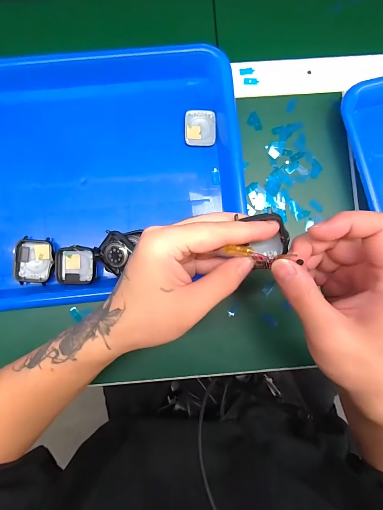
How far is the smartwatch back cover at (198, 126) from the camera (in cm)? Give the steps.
Endpoints: (200, 110), (200, 146)
Real span ≈ 4.0 cm
Span in the image = 146 - 110 = 36 px
Focal length ≈ 280 px
Depth = focal length * real span / span in the image = 280 * 4.0 / 36 = 31.1 cm
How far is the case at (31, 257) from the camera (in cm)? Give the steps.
Endpoints: (26, 237), (26, 283)
Real span ≈ 4.8 cm
Span in the image = 283 - 237 = 46 px
Depth = focal length * real span / span in the image = 280 * 4.8 / 46 = 29.2 cm
